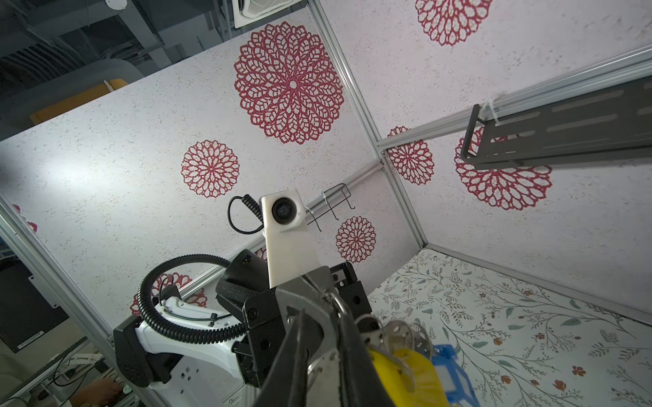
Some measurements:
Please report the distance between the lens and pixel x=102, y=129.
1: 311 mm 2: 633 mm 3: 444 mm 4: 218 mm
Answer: 2
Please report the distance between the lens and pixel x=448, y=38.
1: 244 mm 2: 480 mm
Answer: 2
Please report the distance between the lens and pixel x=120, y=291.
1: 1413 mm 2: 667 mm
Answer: 2
